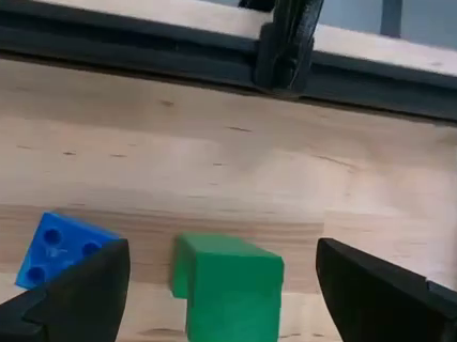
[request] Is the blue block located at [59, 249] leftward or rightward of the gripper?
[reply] left
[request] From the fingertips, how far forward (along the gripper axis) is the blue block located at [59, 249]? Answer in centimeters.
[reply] 2.9
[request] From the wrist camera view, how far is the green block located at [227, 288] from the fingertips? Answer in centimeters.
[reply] 1.2
